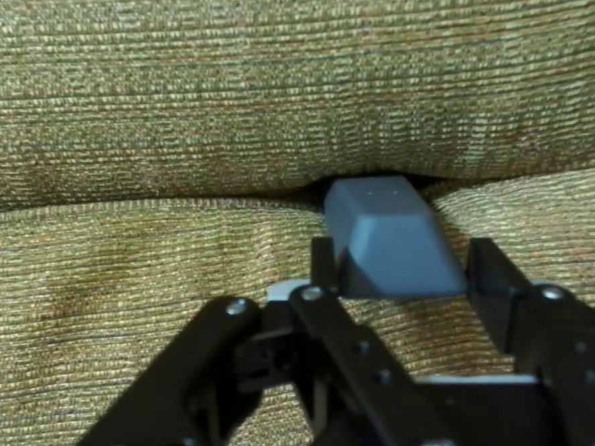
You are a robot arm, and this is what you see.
Which would the camera see as farther away: the point at (72, 318) or the black remote seen at (396, 244)? Answer in a sentence.
Out of the point at (72, 318) and the black remote seen at (396, 244), the one further from the camera is the point at (72, 318).
Which would the camera see as farther away: the point at (117, 363) or the point at (137, 425)? Answer in a sentence.
Out of the point at (117, 363) and the point at (137, 425), the one further from the camera is the point at (117, 363).
Which would the camera see as farther away: the point at (426, 151) or the point at (516, 1)? Answer in a sentence.
Out of the point at (426, 151) and the point at (516, 1), the one further from the camera is the point at (426, 151).
Any idea how far the point at (72, 318) is from the point at (23, 381), in centimeters? Answer in a sentence.
The distance separating the point at (72, 318) and the point at (23, 381) is roughly 3.3 cm.
Please report the distance between the lens and the point at (490, 52). I need it in centimeters. Answer in a sentence.
Seen from the camera, the point at (490, 52) lies at a depth of 19.6 cm.
What's the range from the camera to the point at (23, 381), in centimeters? Answer in a sentence.
The point at (23, 381) sits 21.3 cm from the camera.
